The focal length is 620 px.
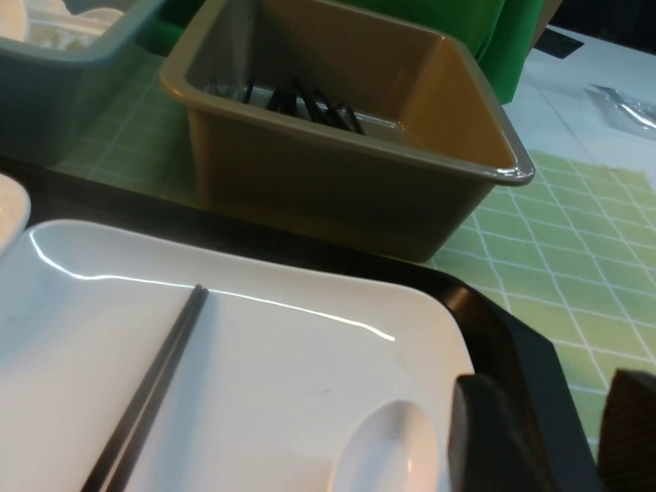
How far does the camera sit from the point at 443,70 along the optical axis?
0.58 meters

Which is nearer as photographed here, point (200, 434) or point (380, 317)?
point (200, 434)

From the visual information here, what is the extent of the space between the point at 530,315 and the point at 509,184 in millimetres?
100

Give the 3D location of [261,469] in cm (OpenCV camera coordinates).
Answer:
(-2.8, 9.4, 26.0)

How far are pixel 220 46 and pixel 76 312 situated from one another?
0.881 ft

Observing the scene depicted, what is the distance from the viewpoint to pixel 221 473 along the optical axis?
254 mm

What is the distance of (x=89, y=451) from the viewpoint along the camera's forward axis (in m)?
0.25

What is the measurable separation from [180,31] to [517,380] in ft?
1.59

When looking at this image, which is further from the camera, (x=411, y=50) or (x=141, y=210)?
(x=411, y=50)

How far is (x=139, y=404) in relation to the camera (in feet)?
0.89

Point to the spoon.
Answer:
(387,444)

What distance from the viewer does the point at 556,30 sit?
1293 mm

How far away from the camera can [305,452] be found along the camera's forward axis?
272 mm

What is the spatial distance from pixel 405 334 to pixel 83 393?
0.17 m

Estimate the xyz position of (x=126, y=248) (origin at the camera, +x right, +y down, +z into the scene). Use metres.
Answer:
(-0.106, 0.001, 0.327)

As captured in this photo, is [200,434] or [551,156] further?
[551,156]

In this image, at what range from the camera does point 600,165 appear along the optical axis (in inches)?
27.03

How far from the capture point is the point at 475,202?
0.38 m
